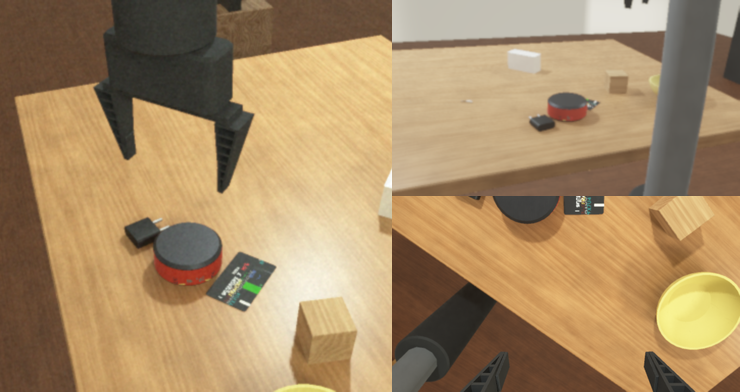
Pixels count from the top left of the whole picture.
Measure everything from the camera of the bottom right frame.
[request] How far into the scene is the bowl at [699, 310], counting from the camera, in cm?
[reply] That's 40.4 centimeters.
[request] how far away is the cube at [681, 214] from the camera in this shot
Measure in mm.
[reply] Close to 314 millimeters.
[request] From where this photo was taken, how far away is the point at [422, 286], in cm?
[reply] That's 133.2 centimeters.
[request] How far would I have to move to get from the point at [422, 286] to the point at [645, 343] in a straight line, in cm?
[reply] ~124.0 centimeters
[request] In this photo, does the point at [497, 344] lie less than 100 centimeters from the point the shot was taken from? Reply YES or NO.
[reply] NO.
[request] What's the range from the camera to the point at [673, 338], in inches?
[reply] Roughly 15.5 inches from the viewpoint.
